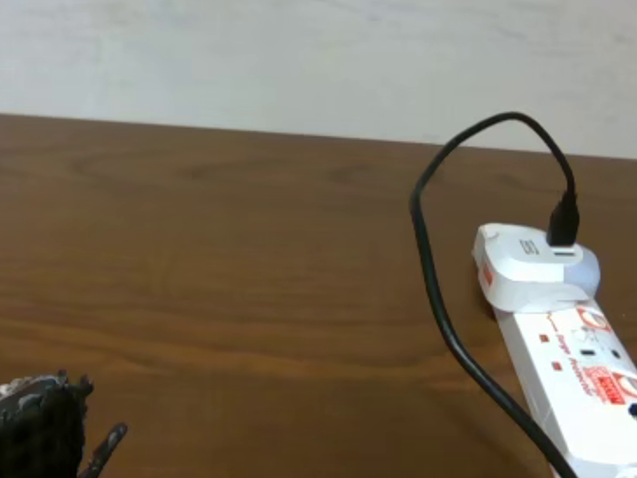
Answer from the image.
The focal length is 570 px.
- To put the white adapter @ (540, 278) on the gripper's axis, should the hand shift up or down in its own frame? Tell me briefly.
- Shift down.
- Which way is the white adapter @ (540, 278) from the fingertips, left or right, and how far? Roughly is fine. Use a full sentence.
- The left-right offset of the white adapter @ (540, 278) with respect to the end effector is 4 inches right.
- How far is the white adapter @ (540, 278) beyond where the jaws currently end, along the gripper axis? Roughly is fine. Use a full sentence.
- The remaining forward travel before the fingers are even with the white adapter @ (540, 278) is 9 inches.
